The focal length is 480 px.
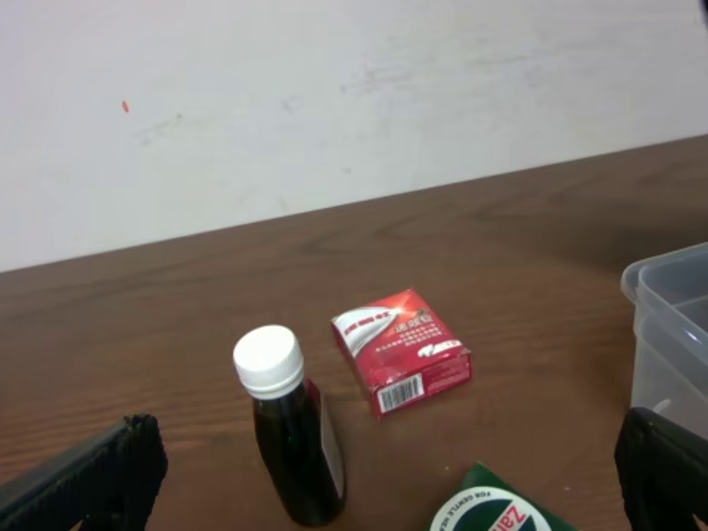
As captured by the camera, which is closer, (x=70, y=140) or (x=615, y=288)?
(x=615, y=288)

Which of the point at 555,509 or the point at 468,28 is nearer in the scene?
the point at 555,509

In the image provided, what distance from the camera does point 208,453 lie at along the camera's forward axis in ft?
1.04

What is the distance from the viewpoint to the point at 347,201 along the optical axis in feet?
2.03

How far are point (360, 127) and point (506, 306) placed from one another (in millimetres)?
294

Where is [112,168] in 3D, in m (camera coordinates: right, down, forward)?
(-0.284, -0.114, 0.578)

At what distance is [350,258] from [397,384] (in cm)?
21.3

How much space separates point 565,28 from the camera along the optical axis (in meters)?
0.53

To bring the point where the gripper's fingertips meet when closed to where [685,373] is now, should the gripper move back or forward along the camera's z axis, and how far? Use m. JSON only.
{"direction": "forward", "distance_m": 0.119}

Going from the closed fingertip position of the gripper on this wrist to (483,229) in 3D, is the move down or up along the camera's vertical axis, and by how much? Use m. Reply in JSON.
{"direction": "up", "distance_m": 0.072}

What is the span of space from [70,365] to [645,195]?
23.32 inches

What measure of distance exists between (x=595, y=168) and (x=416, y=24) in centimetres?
28.0

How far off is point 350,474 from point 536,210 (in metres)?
0.36

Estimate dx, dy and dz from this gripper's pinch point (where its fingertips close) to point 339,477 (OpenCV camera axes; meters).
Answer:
(-0.011, 0.083, 0.169)

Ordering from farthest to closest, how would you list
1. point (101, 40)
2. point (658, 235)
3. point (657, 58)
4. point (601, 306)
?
point (657, 58) → point (101, 40) → point (658, 235) → point (601, 306)

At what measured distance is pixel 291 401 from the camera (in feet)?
0.74

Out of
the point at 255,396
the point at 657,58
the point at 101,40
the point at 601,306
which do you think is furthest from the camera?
the point at 657,58

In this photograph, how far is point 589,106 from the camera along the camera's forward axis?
57.7cm

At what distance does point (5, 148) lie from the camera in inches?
21.94

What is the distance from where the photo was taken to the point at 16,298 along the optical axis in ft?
1.84

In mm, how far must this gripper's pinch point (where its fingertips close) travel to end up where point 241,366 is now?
138

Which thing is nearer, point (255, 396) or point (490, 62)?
point (255, 396)

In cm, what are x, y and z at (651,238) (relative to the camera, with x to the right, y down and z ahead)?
(27.8, -2.6, 43.2)

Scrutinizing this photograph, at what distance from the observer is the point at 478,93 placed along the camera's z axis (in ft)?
1.84

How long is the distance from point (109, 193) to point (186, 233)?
99 millimetres

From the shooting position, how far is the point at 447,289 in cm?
42.3

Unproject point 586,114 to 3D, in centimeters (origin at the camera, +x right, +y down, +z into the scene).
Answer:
(29.0, -18.9, 58.1)
